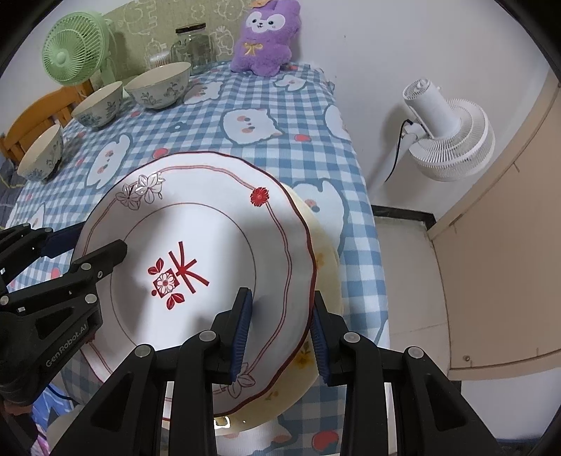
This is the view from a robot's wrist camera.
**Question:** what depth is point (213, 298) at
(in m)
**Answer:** 0.128 metres, roughly.

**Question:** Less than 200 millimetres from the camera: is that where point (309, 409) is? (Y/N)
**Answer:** Y.

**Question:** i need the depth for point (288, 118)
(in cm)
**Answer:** Estimated at 29.2 centimetres.

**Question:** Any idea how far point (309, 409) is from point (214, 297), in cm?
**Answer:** 11.6 centimetres or so.

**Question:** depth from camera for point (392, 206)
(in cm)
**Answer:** About 104.2 centimetres from the camera.

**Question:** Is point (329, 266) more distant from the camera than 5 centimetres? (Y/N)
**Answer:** Y.

